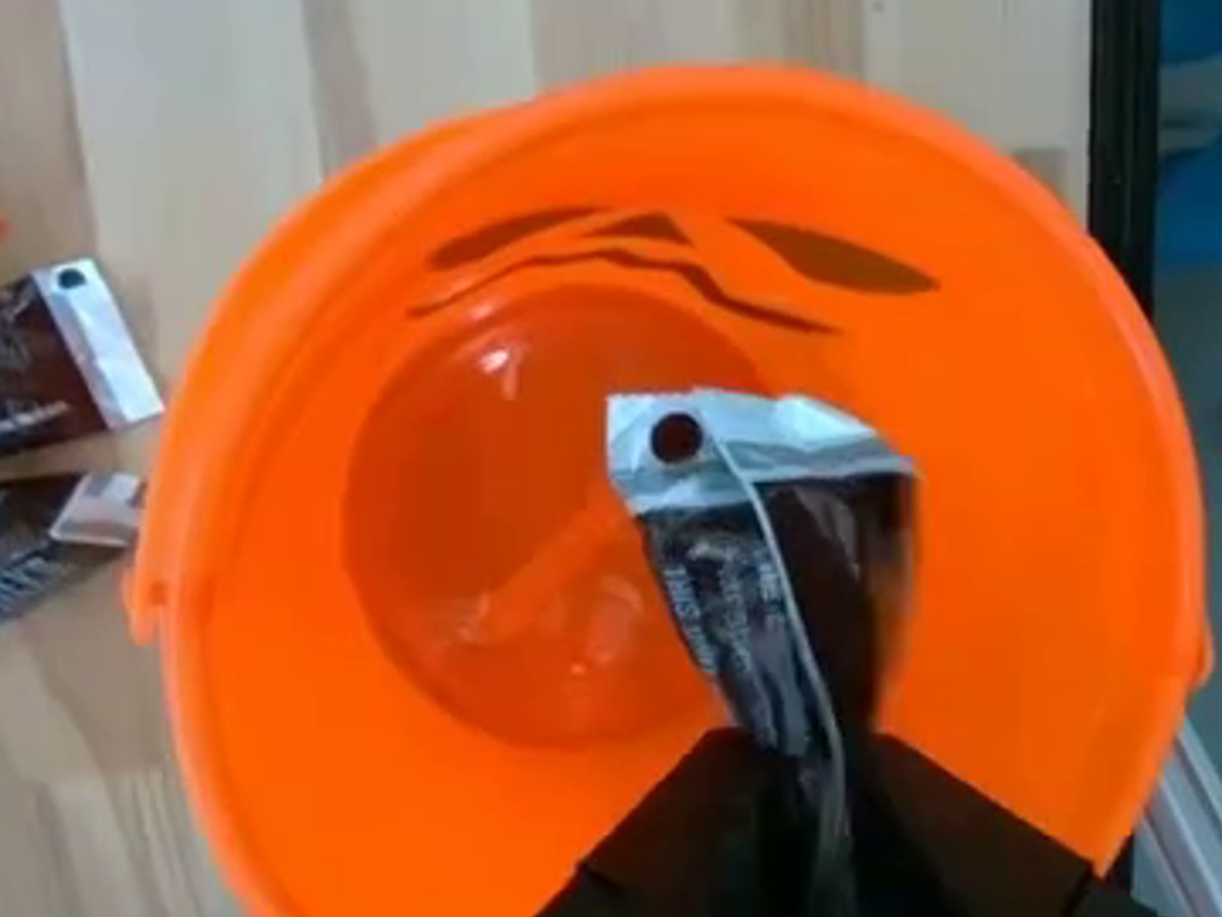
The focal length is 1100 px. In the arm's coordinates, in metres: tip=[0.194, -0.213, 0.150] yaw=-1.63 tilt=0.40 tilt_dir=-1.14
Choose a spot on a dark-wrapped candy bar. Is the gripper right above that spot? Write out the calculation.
Dark-wrapped candy bar: pixel (748, 548)
Where the gripper would land: (519, 568)
Error right in the picture ≈ -0.008 m, ignoring height (the point only appears right of the landing spot because of the viewpoint)
Error up in the picture ≈ 0.024 m
Picture right, in the arm's axes = (cos(yaw), sin(yaw)) = (cos(-1.63), sin(-1.63)) = (-0.059, -0.998)
Picture up, in the arm's axes = (-sin(yaw), cos(yaw)) = (0.998, -0.059)
Move = error right * picture right + error up * picture up = -0.008 * (-0.059, -0.998) + 0.024 * (0.998, -0.059) = (0.024, 0.007) m
Target = tip + move = (0.194, -0.213) + (0.024, 0.007) = (0.218, -0.206) m
Length of the move = sqrt(0.024^2 + 0.007^2) = 0.025 m
Lined up (within 0.02 m)? 0.025 >= 0.02, so no
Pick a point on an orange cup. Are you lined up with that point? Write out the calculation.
Orange cup: pixel (290, 748)
Where the gripper would land: (519, 568)
Error right in the picture ≈ -0.049 m
Error up in the picture ≈ -0.011 m
Picture right, in the arm's axes = (cos(yaw), sin(yaw)) = (cos(-1.63), sin(-1.63)) = (-0.059, -0.998)
Picture up, in the arm's axes = (-sin(yaw), cos(yaw)) = (0.998, -0.059)
Move = error right * picture right + error up * picture up = -0.049 * (-0.059, -0.998) + (-0.011) * (0.998, -0.059) = (-0.008, 0.050) m
Target = tip + move = (0.194, -0.213) + (-0.008, 0.050) = (0.186, -0.163) m
Length of the move = sqrt((-0.008)^2 + 0.050^2) = 0.051 m
Lined up (within 0.02 m)? 0.051 >= 0.02, so no
